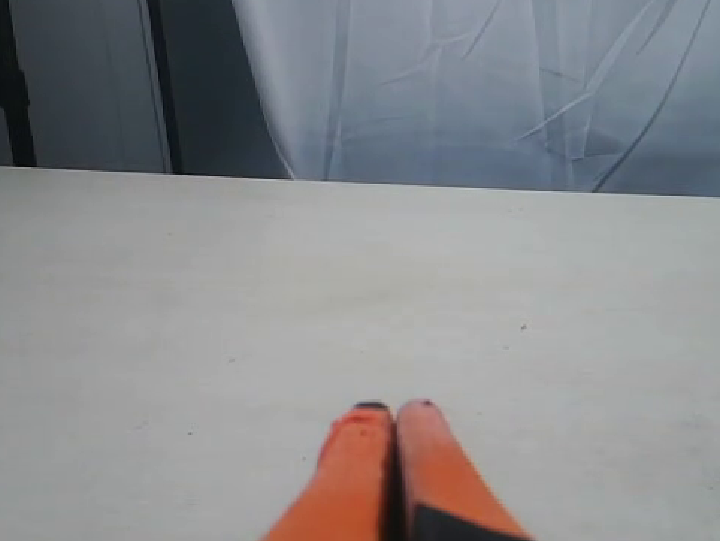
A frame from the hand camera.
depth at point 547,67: 694 millimetres
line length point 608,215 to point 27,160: 574 millimetres
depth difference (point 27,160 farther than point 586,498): 420 millimetres
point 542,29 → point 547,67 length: 37 millimetres
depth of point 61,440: 383 millimetres
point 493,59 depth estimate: 694 millimetres
